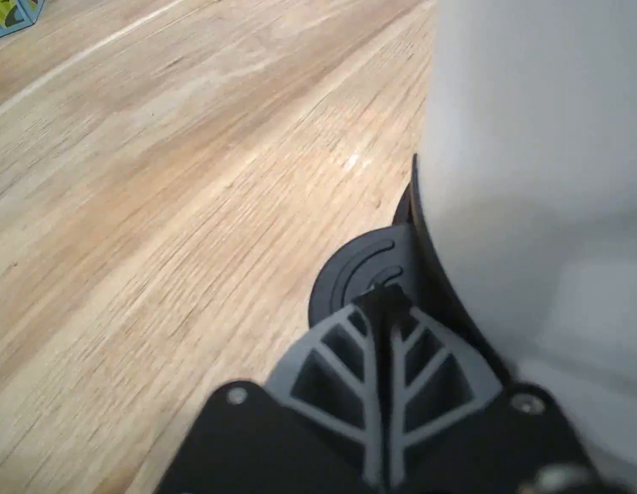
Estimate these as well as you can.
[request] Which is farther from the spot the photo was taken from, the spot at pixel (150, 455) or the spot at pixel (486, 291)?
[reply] spot at pixel (150, 455)
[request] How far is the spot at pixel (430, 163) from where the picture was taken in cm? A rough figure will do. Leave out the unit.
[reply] 9
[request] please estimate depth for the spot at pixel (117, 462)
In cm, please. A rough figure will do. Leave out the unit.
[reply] 13
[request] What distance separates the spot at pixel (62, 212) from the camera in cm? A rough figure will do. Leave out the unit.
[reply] 19
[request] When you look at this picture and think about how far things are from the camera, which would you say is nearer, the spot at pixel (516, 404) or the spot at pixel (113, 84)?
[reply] spot at pixel (516, 404)
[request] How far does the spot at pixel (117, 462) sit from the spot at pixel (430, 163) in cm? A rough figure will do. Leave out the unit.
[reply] 13
